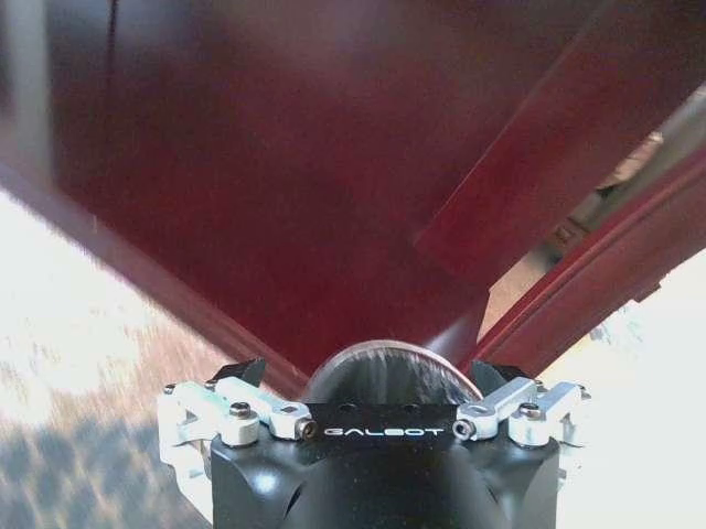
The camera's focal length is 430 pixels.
Q1. From the camera, how far is the spot at pixel <355, 194>? I need it in centimeters. Answer in a sentence.
A1. The spot at pixel <355, 194> lies at roughly 57.0cm from the camera.

